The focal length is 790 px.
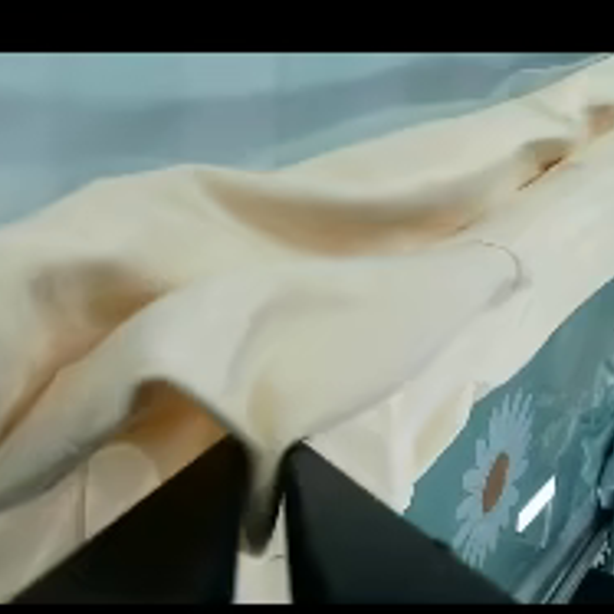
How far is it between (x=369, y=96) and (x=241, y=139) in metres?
0.069

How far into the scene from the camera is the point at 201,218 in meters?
0.208

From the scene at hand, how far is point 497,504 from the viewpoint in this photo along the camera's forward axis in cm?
50.5

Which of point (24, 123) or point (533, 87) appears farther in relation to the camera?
point (533, 87)

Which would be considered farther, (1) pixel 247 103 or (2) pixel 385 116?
(2) pixel 385 116

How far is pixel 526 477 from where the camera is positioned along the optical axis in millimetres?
549

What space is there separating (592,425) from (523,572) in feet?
0.487

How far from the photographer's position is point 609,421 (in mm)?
731

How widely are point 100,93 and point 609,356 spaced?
57.8cm

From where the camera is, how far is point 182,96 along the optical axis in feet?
0.666

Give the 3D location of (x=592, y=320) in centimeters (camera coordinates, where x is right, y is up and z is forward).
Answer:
(21.2, -1.0, 59.5)

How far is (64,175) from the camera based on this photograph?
17.7 centimetres

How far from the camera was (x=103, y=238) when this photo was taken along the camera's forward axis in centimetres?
18.0

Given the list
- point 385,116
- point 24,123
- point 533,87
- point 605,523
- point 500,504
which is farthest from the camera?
point 605,523

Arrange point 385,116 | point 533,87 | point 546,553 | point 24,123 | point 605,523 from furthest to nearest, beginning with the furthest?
1. point 605,523
2. point 546,553
3. point 533,87
4. point 385,116
5. point 24,123

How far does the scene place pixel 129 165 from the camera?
0.193 meters

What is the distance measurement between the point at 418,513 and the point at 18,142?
0.292 metres

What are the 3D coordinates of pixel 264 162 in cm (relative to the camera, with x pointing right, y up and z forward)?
(-1.3, 4.3, 23.6)

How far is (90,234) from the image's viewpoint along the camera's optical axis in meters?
0.178

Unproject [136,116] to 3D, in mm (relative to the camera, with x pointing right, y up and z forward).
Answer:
(-41, 46, 192)

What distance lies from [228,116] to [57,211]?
0.064 metres

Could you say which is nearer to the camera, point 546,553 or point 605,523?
point 546,553

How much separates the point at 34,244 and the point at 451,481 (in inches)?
12.23
